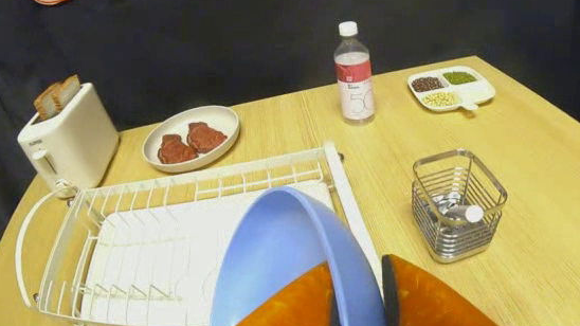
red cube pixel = No red cube visible.
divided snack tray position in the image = (451, 89)
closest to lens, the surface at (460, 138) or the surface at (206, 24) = The surface at (460, 138).
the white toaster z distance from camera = 49.7 cm.
